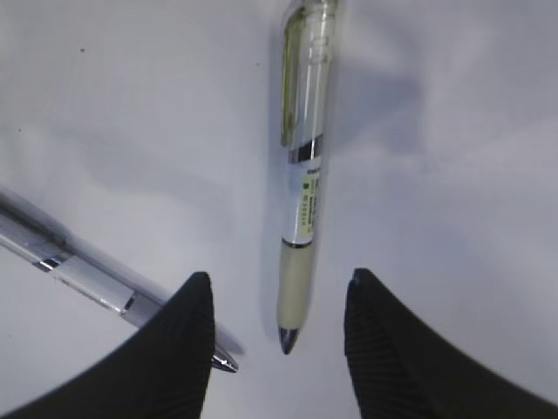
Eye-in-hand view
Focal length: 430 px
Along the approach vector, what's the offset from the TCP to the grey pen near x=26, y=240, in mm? About 55 millimeters along the axis.
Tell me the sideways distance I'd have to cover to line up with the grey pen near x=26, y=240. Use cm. 10.1 centimeters left, roughly.
